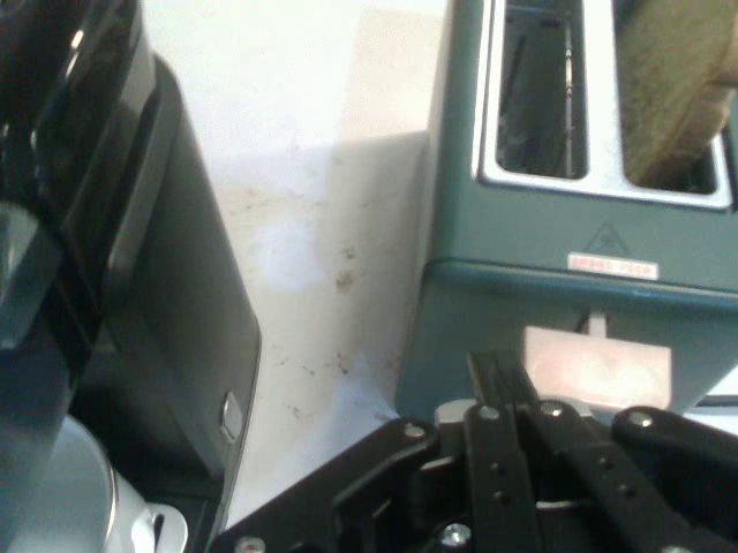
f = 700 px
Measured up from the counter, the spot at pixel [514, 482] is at 25 cm.
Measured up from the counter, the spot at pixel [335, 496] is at 25 cm.
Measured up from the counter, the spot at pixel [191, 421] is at 9 cm.
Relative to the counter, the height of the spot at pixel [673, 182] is 14 cm.
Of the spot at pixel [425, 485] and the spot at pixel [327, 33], the spot at pixel [327, 33] is lower.
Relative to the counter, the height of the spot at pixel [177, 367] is 12 cm.
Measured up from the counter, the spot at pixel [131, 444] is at 7 cm.
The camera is 36 cm above the counter.
